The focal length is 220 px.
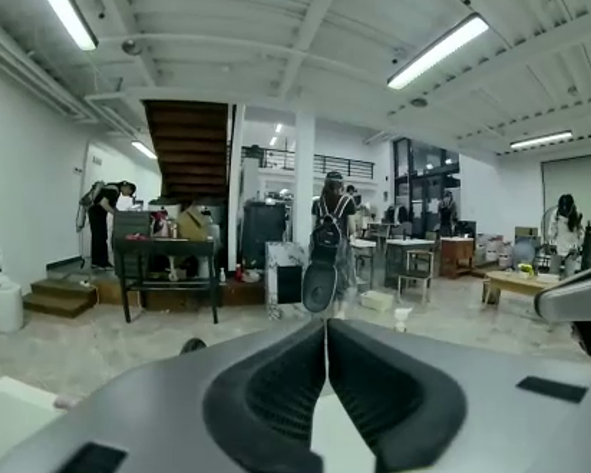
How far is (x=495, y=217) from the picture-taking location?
417.6 cm

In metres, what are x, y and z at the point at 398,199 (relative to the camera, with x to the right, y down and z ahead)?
(2.573, -0.902, 5.002)

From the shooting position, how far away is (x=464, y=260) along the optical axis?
137.24 inches

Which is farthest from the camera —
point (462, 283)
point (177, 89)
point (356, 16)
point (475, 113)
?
point (462, 283)

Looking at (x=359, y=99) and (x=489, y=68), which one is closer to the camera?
(x=489, y=68)

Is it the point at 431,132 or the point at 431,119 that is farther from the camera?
the point at 431,132

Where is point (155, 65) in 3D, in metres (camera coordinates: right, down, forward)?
(-1.745, -1.989, 1.922)

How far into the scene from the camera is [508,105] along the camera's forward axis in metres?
1.949

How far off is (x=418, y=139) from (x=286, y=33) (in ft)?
9.645

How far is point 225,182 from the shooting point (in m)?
4.055

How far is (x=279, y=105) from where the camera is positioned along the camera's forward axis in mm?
2638

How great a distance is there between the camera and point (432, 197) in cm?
473.3

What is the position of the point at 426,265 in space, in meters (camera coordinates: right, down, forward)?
(2.240, 0.546, 3.322)

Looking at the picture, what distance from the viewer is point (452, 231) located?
14.258 feet

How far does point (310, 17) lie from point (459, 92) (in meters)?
1.934

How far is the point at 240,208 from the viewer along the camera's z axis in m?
3.387

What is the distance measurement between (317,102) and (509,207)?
17.101 feet

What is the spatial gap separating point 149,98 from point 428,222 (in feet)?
19.916

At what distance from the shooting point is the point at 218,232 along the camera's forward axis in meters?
3.113

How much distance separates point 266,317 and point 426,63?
3.015 m

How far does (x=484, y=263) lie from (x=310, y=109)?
482.7 centimetres

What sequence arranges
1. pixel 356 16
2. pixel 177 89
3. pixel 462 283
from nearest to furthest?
pixel 356 16 → pixel 177 89 → pixel 462 283

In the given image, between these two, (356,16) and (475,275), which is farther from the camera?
(475,275)
